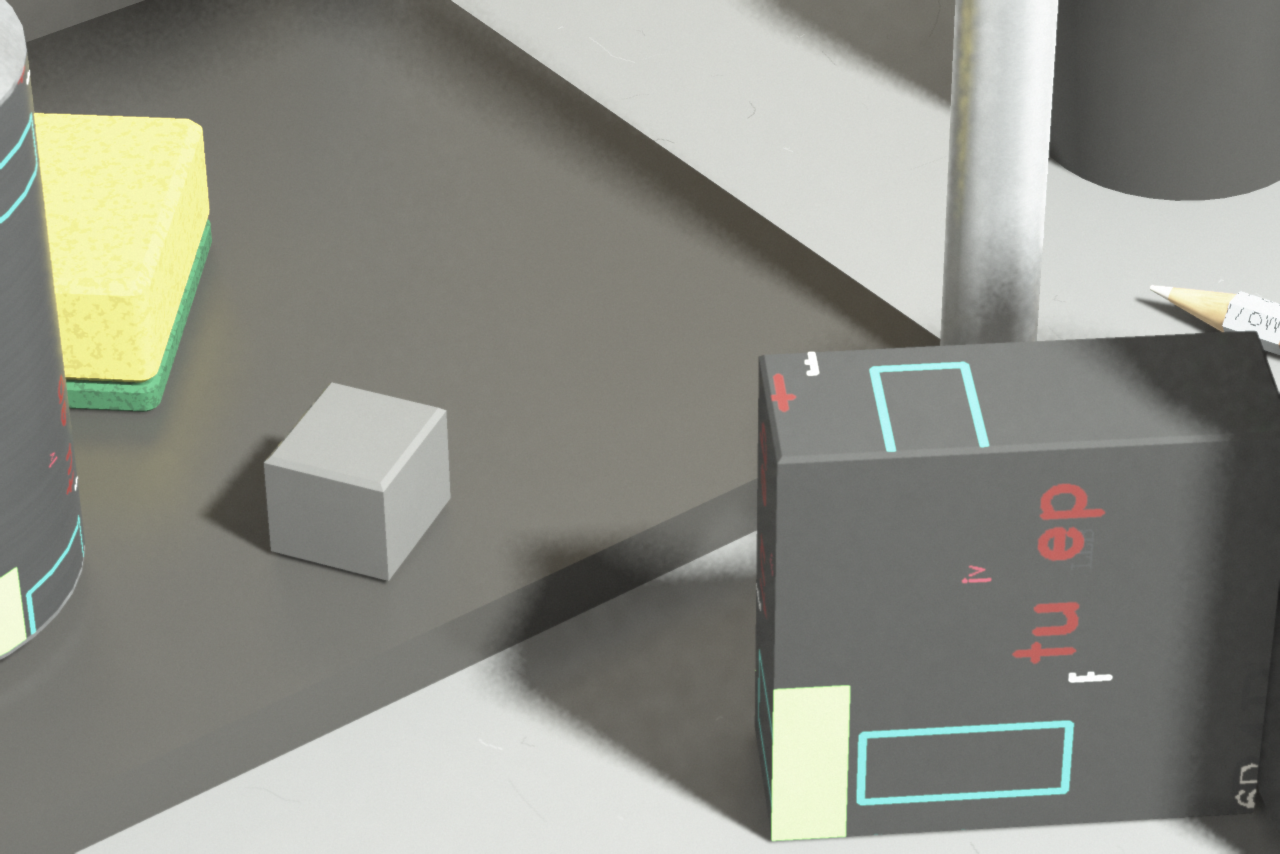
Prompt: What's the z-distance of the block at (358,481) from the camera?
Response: approx. 26.3 inches

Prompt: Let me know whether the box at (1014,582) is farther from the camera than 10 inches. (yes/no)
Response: yes

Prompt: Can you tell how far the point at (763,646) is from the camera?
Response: approx. 25.1 inches

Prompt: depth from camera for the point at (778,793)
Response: approx. 25.0 inches

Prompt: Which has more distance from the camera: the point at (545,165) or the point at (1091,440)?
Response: the point at (545,165)

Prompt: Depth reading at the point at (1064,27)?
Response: approx. 30.9 inches

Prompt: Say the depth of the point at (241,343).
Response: approx. 29.1 inches

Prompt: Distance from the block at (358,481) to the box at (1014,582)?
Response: approx. 4.8 inches

